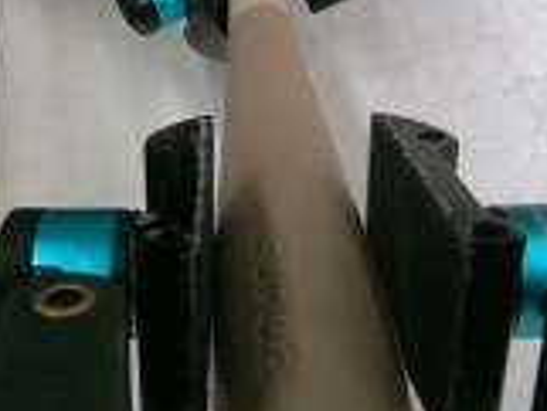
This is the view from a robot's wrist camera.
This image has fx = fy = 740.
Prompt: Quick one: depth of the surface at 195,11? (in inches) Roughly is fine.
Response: 7 in

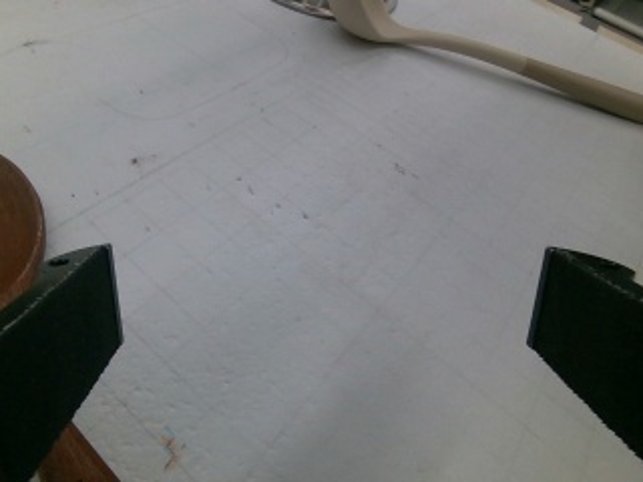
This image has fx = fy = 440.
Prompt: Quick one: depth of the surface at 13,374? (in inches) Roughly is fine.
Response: 2 in

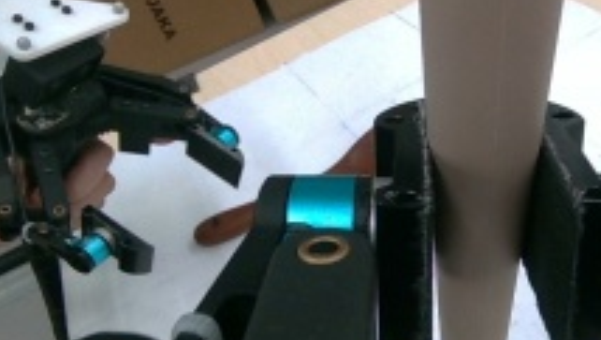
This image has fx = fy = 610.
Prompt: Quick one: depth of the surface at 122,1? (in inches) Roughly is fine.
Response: 78 in

